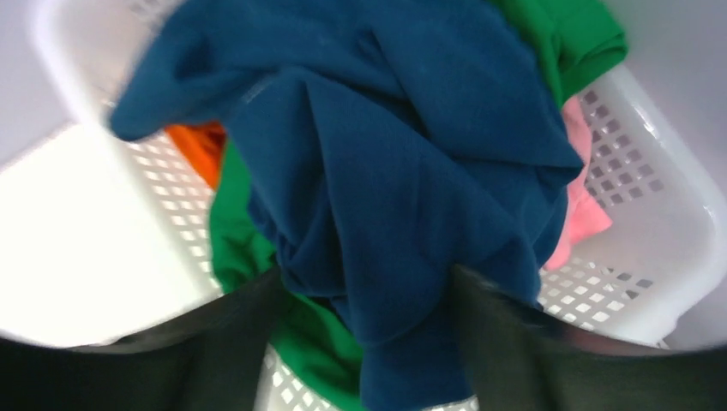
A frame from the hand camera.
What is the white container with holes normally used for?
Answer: Holding laundry or other household items
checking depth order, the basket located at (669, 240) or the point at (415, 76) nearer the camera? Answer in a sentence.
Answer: It looks like the point at (415, 76) is nearer.
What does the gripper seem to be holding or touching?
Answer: The navy cloth
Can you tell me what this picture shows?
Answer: A dark gripper reaches over a white plastic basket with holes that holds navy, green, orange and pink fabric items.
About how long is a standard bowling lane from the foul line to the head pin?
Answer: About 18.3 metres (60 feet)
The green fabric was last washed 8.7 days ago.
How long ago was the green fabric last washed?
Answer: It was last washed 8.7 days ago.
